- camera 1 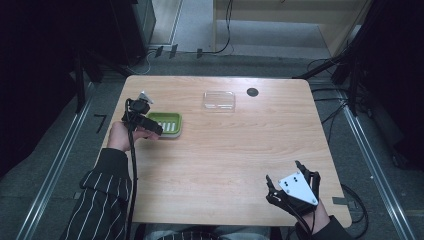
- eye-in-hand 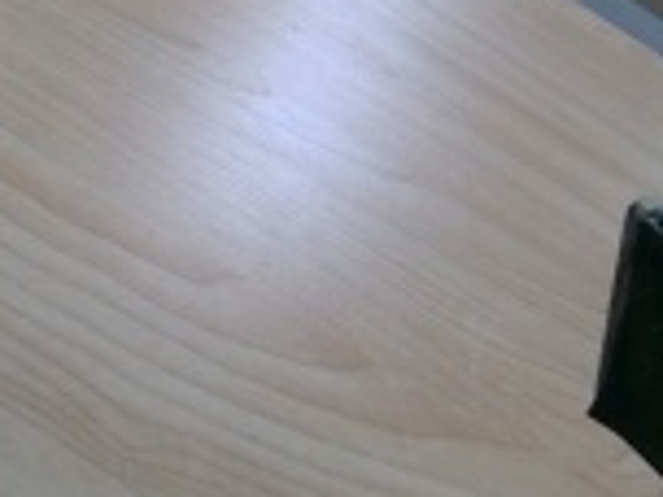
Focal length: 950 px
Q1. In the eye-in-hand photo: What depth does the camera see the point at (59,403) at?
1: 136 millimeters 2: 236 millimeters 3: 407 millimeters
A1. 2

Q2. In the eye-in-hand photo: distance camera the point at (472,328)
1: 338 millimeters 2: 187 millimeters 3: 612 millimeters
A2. 1

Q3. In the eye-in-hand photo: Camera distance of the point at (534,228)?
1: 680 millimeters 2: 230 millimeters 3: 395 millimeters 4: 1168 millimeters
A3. 3

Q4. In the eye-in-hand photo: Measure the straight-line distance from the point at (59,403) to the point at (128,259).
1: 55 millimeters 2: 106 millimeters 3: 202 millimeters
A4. 1

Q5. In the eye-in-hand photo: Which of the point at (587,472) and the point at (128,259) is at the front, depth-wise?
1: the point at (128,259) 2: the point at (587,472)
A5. 1

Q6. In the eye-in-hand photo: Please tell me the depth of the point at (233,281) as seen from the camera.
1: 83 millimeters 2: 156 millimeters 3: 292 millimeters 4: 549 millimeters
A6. 3

